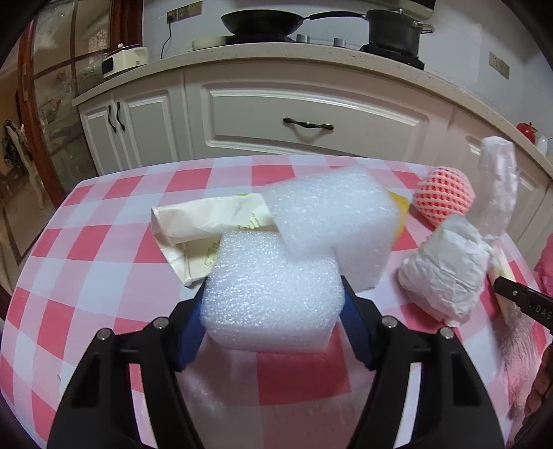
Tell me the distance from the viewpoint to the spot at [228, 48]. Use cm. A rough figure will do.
Approx. 37 cm
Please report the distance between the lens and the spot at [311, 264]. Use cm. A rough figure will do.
Approx. 11 cm
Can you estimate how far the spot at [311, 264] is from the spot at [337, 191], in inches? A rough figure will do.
Approx. 2 in
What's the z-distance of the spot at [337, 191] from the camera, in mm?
Approx. 121 mm
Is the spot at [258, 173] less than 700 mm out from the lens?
Yes
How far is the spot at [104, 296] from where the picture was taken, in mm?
Approx. 135 mm
